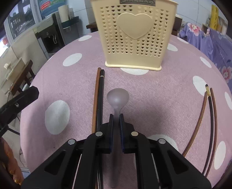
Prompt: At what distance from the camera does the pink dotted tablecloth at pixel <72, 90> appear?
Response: 17.0 centimetres

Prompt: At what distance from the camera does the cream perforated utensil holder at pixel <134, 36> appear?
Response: 12.8 centimetres

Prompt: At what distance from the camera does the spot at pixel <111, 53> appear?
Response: 17.1 centimetres

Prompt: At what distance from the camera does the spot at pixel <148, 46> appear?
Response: 14.1 centimetres

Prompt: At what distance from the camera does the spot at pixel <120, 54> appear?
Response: 17.0 centimetres

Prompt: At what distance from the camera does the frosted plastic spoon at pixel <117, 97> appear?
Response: 14.6 centimetres

